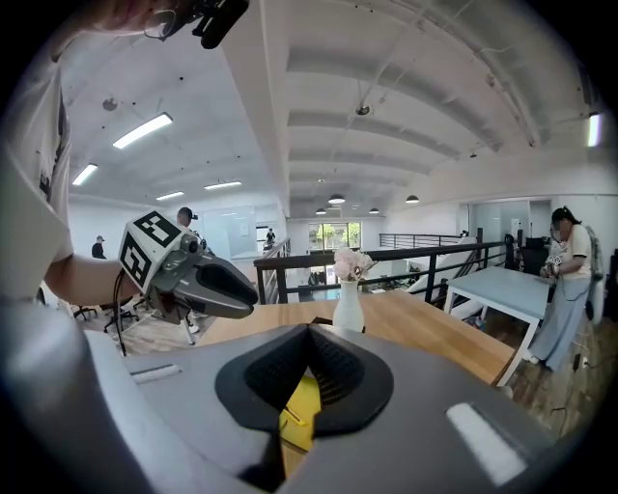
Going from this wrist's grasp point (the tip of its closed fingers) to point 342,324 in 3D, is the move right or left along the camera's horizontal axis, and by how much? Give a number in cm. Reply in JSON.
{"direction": "right", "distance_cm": 11.0}

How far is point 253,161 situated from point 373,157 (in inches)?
158.64

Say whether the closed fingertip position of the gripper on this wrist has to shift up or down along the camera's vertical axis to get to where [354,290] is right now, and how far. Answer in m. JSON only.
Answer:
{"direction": "down", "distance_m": 0.073}

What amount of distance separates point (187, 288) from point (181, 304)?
0.143 feet

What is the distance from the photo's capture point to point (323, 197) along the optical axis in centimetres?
630.2

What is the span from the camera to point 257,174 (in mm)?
4929

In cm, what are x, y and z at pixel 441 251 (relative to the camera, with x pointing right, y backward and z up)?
(128.0, -113.3, -2.1)

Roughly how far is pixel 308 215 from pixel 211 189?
4.093m

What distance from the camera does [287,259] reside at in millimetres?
1005

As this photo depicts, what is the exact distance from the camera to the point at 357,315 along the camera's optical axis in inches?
16.40

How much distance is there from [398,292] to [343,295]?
73.1 cm

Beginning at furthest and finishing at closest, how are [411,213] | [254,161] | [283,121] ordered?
[411,213], [254,161], [283,121]

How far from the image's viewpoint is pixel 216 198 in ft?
16.197

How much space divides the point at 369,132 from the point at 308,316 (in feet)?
13.577

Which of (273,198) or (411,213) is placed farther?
(411,213)

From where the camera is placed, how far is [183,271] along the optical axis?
16.7cm

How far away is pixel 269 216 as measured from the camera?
5.516 metres

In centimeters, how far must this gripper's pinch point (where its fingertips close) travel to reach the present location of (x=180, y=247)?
20.2

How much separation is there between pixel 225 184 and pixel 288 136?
236.6 centimetres

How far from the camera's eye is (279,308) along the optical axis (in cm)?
82.6

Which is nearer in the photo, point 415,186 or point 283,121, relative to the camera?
point 283,121

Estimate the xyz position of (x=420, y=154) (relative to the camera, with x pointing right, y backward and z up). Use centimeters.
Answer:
(379.6, -377.6, 323.3)

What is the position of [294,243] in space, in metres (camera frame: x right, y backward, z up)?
(-0.676, -6.355, 0.241)

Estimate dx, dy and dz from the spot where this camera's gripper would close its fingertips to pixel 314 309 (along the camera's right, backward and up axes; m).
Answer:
(0.035, -0.703, -0.294)

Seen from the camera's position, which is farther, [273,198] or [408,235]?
[408,235]

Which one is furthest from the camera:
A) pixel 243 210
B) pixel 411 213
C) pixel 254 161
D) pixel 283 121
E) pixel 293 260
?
pixel 411 213

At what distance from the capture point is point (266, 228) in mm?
5504
